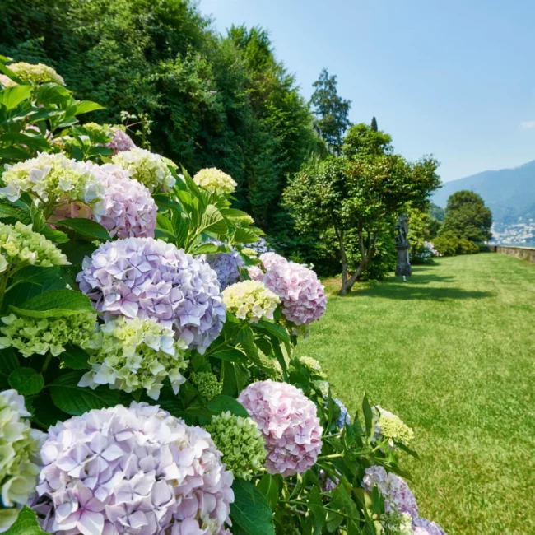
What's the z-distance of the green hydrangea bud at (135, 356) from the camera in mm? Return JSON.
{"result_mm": 592}

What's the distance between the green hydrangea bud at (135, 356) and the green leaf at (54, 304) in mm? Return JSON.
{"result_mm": 117}

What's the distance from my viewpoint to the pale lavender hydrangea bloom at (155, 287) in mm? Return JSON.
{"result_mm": 619}

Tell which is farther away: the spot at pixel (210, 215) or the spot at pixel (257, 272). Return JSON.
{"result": "spot at pixel (257, 272)"}

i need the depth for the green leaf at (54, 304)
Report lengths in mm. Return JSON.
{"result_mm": 589}

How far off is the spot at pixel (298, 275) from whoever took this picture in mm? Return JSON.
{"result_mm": 817}

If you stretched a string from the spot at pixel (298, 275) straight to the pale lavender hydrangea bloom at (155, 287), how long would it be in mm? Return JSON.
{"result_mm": 279}

